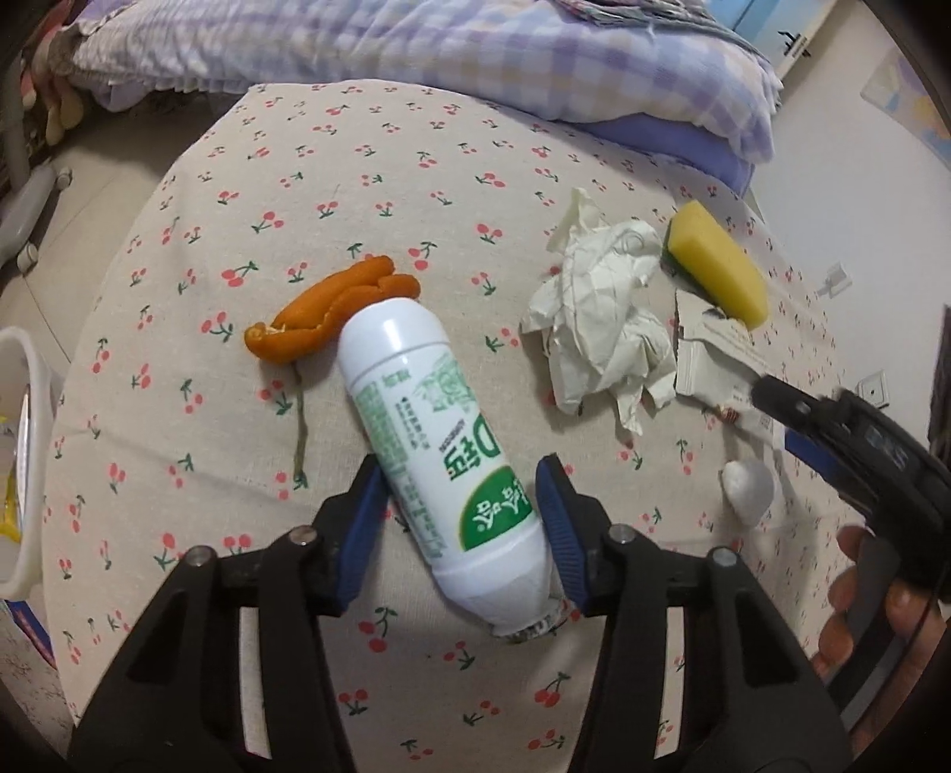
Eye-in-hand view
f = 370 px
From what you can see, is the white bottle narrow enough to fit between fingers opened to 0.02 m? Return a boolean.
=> false
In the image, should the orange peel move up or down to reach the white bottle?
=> down
